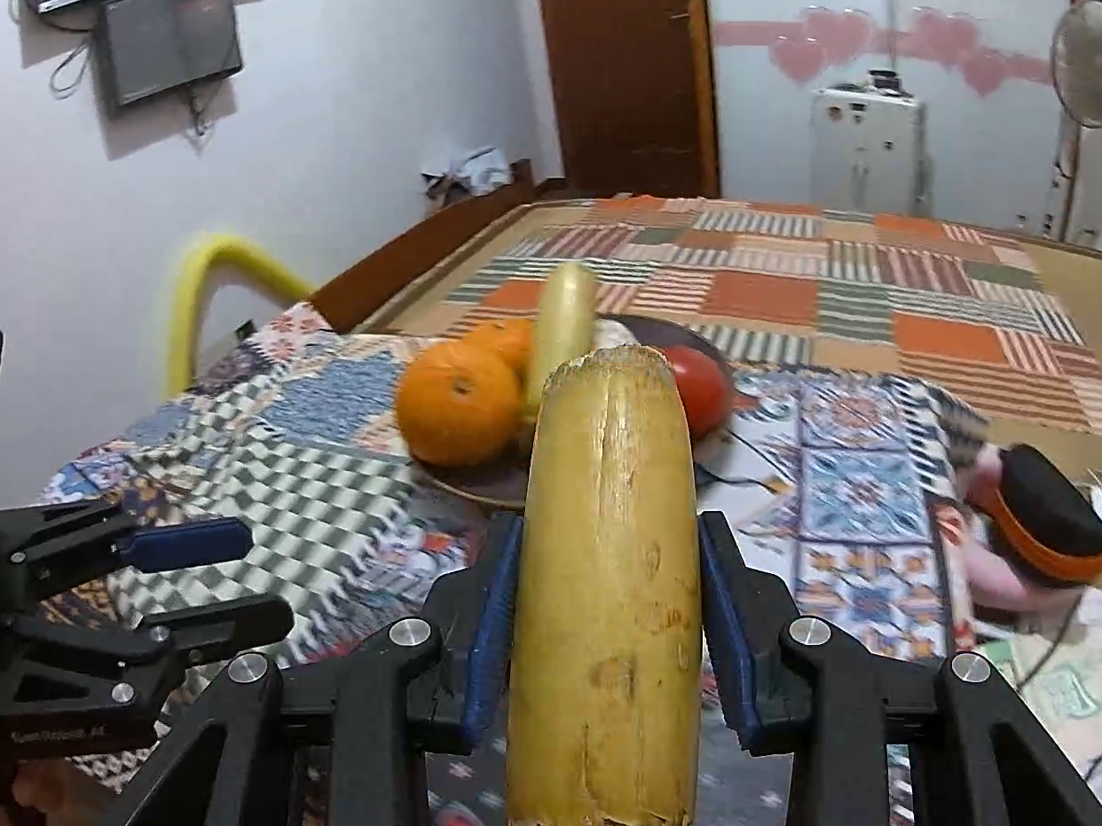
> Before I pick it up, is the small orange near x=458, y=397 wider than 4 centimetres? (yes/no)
Yes
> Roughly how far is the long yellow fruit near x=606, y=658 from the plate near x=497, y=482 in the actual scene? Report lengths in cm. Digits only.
20.4
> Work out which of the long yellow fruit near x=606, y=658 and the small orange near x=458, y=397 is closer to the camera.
long yellow fruit
